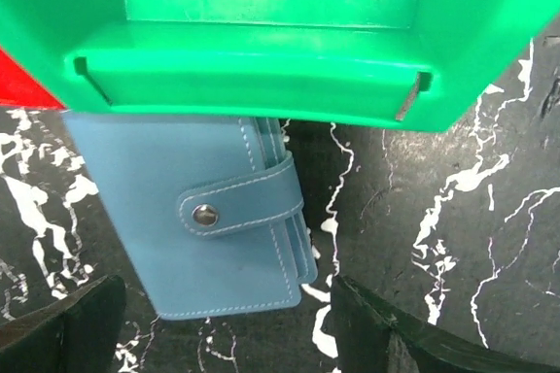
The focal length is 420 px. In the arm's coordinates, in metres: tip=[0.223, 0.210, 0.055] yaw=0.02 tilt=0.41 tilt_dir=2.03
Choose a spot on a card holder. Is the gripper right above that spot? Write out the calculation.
Card holder: at (164, 240)
Going straight down, the gripper lands at: (237, 250)
Error right in the picture ≈ -0.031 m
Error up in the picture ≈ 0.001 m
Picture right, in the arm's axes = (cos(yaw), sin(yaw)) = (cos(0.02), sin(0.02)) = (1.000, 0.020)
Picture up, in the arm's axes = (-sin(yaw), cos(yaw)) = (-0.020, 1.000)
Move = error right × picture right + error up × picture up = -0.031 × (1.000, 0.020) + 0.001 × (-0.020, 1.000) = (-0.031, 0.000) m
Goal = tip + move = (0.223, 0.210) + (-0.031, 0.000) = (0.192, 0.210) m
Length of the move = √((-0.031)² + 0.000²) = 0.031 m
Lined up (within 0.02 m)? 0.031 ≥ 0.02, so no
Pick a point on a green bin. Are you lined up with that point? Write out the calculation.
Green bin: at (253, 66)
Going straight down, the gripper lands at: (237, 250)
Error right in the picture ≈ 0.010 m
Error up in the picture ≈ 0.073 m
Picture right, in the arm's axes = (cos(yaw), sin(yaw)) = (cos(0.02), sin(0.02)) = (1.000, 0.020)
Picture up, in the arm's axes = (-sin(yaw), cos(yaw)) = (-0.020, 1.000)
Move = error right × picture right + error up × picture up = 0.010 × (1.000, 0.020) + 0.073 × (-0.020, 1.000) = (0.009, 0.073) m
Goal = tip + move = (0.223, 0.210) + (0.009, 0.073) = (0.232, 0.283) m
Length of the move = √(0.009² + 0.073²) = 0.074 m
Lined up (within 0.02 m)? 0.074 ≥ 0.02, so no
